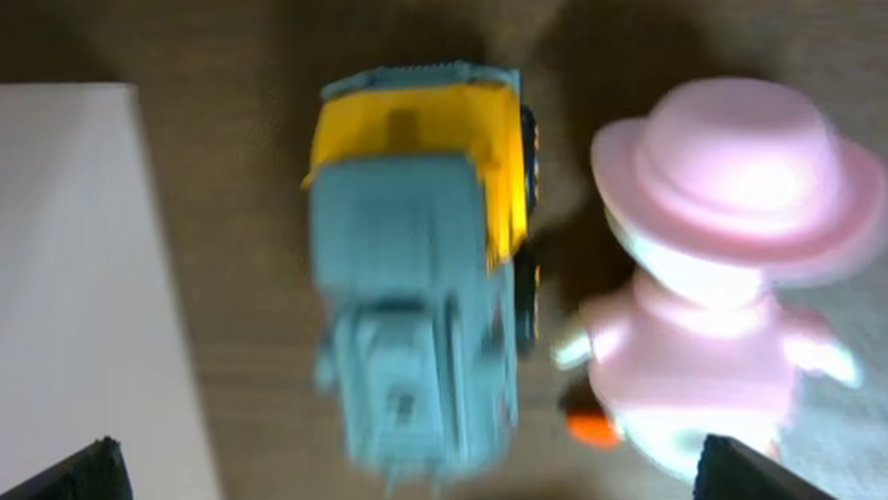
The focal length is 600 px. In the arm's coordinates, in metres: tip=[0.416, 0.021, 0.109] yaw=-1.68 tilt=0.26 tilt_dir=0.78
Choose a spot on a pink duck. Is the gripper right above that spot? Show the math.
Pink duck: at (751, 200)
Where the gripper would land: (437, 355)
Offset right in the picture ≈ 0.066 m
Offset up in the picture ≈ 0.037 m
Picture right, in the arm's axes = (cos(yaw), sin(yaw)) = (cos(-1.68), sin(-1.68)) = (-0.109, -0.994)
Picture up, in the arm's axes = (-sin(yaw), cos(yaw)) = (0.994, -0.109)
Move = offset right · picture right + offset up · picture up = 0.066 · (-0.109, -0.994) + 0.037 · (0.994, -0.109) = (0.030, -0.070) m
Target = tip + move = (0.416, 0.021) + (0.030, -0.070) = (0.446, -0.049) m
Distance to move = √(0.030² + (-0.070)²) = 0.076 m
Lined up (within 0.02 m)? 0.076 ≥ 0.02, so no
